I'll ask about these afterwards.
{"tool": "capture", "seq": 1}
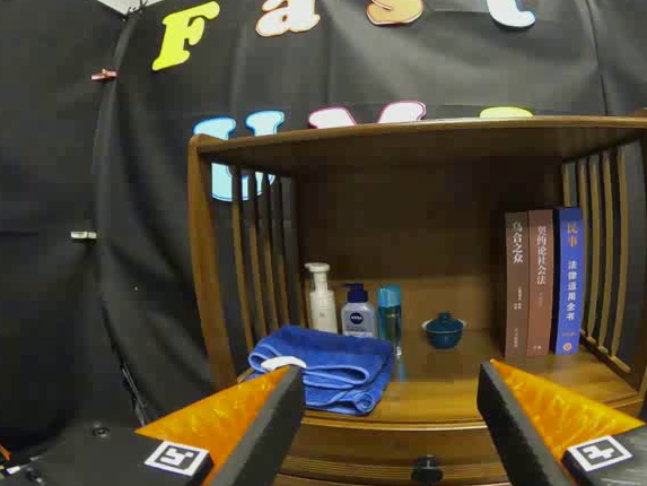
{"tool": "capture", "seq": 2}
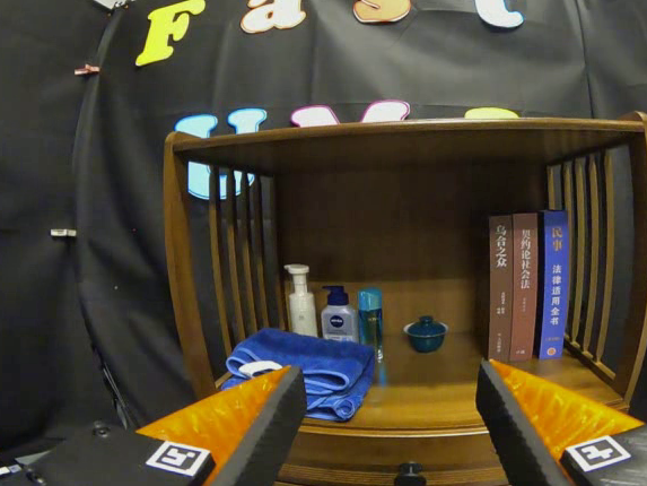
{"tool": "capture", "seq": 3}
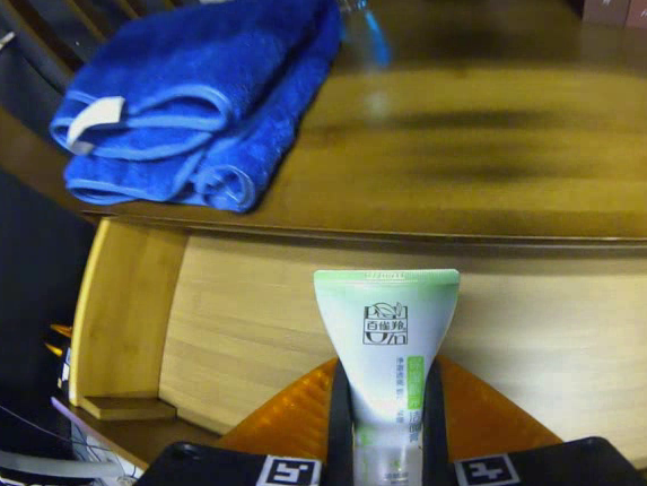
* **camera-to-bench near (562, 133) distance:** 5.8 in
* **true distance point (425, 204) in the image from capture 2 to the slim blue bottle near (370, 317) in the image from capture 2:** 10.5 in
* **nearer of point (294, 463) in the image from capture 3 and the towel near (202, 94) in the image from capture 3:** point (294, 463) in the image from capture 3
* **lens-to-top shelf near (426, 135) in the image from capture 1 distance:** 14.5 in
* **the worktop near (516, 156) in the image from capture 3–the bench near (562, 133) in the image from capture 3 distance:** 1.2 in
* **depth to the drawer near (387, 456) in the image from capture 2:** 14.2 in
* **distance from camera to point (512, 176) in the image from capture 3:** 5.9 in
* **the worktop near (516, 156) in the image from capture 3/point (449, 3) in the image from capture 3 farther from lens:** point (449, 3) in the image from capture 3
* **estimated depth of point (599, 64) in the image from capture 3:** 6.0 in
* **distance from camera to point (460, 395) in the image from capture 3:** 4.1 in
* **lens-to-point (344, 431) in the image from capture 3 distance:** 3.6 in
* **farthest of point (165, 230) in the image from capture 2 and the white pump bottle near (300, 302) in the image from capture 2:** the white pump bottle near (300, 302) in the image from capture 2
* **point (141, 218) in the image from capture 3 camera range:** 9.1 in
